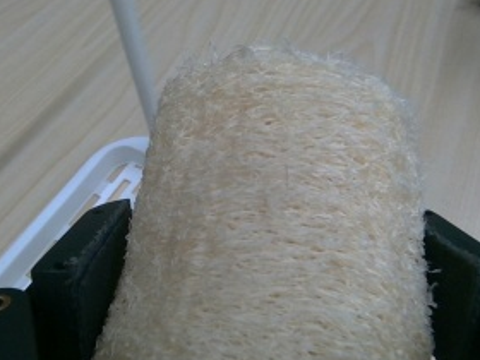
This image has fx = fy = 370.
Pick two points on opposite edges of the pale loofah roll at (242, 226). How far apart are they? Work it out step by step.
True size ≈ 5.9 cm
Edge pixels: (132, 226), (421, 227)
Apparent size = √((421 - 132)² + (227 - 226)²) = 289 px
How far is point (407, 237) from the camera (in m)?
0.070
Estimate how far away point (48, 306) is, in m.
0.066
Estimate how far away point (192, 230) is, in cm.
6.5
